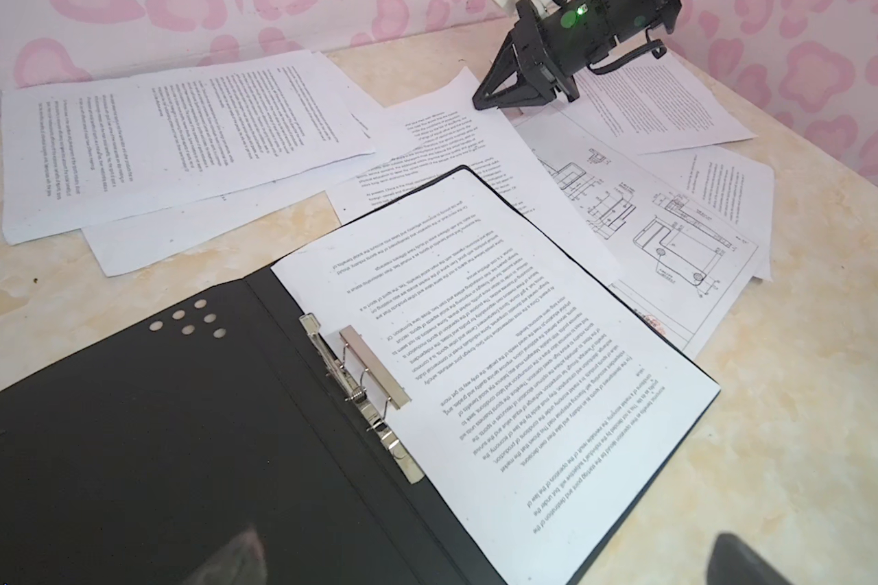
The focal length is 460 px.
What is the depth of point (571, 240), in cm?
43.6
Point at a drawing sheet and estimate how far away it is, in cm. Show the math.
Location: (687, 260)
Edges: (540, 159), (730, 306)
Size in pixels = sqrt((730 - 540)^2 + (306 - 159)^2) = 240 px
Real size: about 23.4 cm
Distance = focal length * real size / size in pixels = 460 * 23.4 / 240 = 44.9 cm
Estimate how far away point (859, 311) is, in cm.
43.6
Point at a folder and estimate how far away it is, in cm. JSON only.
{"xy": [38, 529], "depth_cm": 24.4}
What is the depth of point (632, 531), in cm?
29.0
